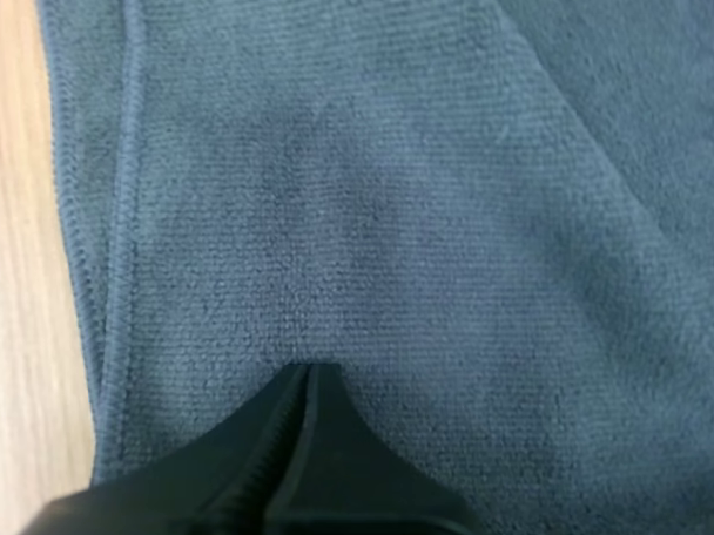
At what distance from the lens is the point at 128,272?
0.120 m

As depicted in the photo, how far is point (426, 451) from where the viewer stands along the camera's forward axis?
12.4cm

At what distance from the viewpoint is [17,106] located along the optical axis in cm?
11.5

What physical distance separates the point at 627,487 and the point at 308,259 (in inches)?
4.35

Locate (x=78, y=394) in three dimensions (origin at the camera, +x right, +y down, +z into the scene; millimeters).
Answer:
(-69, 32, 113)

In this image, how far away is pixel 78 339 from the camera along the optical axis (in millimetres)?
115

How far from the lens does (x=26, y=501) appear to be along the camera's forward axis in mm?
107

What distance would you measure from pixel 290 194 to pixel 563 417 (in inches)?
3.93

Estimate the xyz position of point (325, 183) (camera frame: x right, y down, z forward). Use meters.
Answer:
(-0.009, -0.024, 0.129)

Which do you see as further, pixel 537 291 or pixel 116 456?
pixel 537 291

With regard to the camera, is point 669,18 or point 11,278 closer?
point 11,278

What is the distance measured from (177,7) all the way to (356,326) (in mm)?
104

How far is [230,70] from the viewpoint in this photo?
0.434ft

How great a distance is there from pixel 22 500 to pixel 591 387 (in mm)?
149

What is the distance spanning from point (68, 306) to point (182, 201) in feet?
0.128

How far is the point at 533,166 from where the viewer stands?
0.133 m

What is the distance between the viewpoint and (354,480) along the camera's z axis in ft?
0.203

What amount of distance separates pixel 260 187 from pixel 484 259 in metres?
0.067

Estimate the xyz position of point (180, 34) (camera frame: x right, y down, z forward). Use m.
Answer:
(-0.051, -0.067, 0.131)

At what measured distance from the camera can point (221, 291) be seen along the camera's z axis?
0.124 m
